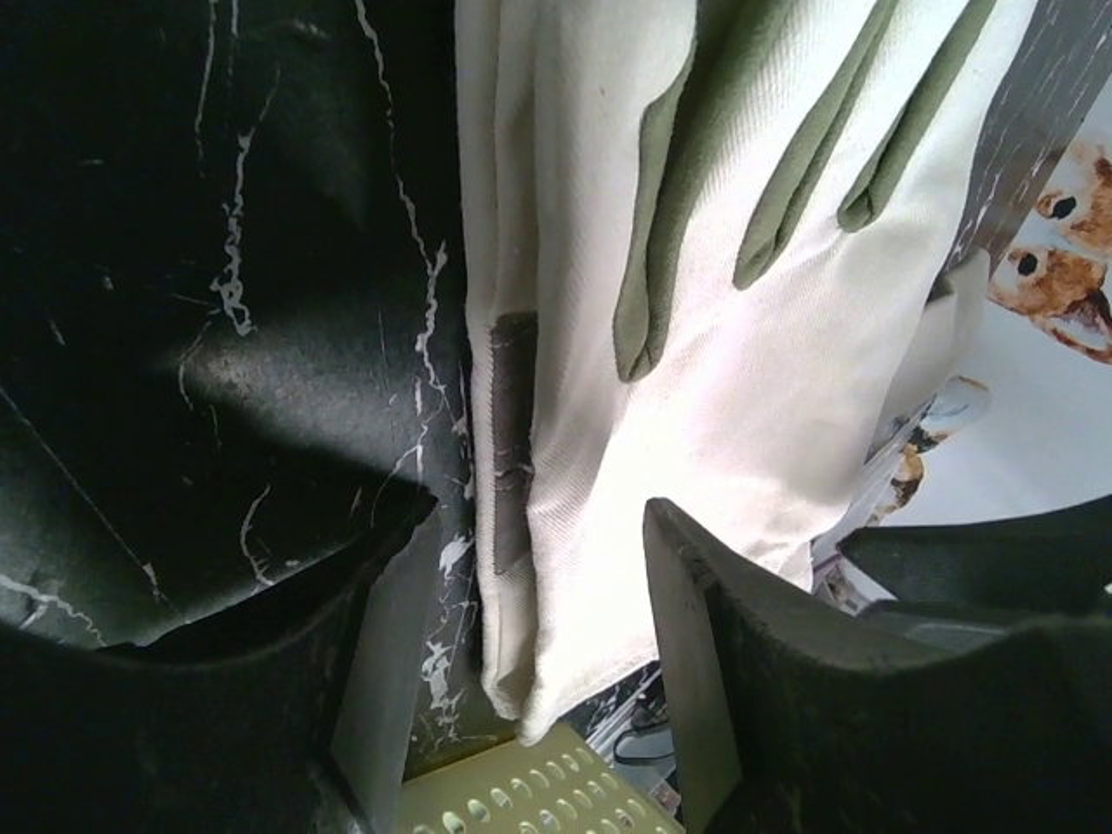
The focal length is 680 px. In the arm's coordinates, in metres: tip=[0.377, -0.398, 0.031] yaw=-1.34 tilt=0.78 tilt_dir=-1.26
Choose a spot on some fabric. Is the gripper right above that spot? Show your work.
Fabric: at (704, 391)
Going straight down, the gripper lands at: (539, 508)
Gap right in the picture ≈ 0.054 m
Gap up in the picture ≈ 0.002 m
Picture right, in the arm's axes = (cos(yaw), sin(yaw)) = (cos(-1.34), sin(-1.34)) = (0.229, -0.973)
Picture up, in the arm's axes = (-sin(yaw), cos(yaw)) = (0.973, 0.229)
Move = gap right * picture right + gap up * picture up = 0.054 * (0.229, -0.973) + 0.002 * (0.973, 0.229) = (0.014, -0.052) m
Goal = tip + move = (0.377, -0.398) + (0.014, -0.052) = (0.391, -0.450) m
Length of the move = sqrt(0.014^2 + (-0.052)^2) = 0.054 m
Lined up (within 0.02 m)? 0.054 >= 0.02, so no
